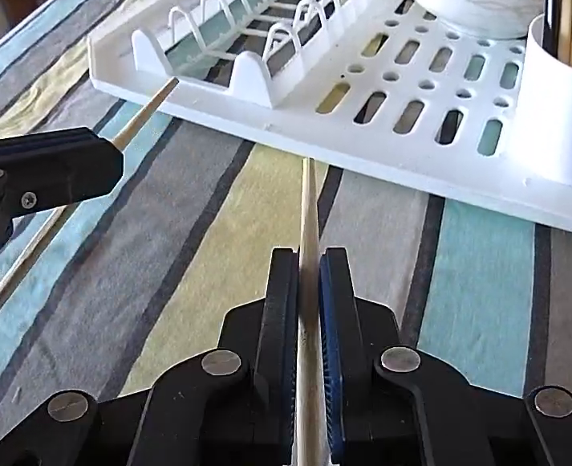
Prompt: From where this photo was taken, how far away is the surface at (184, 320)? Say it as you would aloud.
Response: Eight inches.

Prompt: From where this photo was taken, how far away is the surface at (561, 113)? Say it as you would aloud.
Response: Seven inches.

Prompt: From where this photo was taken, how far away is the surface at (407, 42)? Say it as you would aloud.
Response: Twelve inches.

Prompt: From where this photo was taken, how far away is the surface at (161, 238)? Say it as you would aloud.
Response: Nine inches.

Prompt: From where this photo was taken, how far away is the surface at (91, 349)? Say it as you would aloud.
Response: Eight inches.

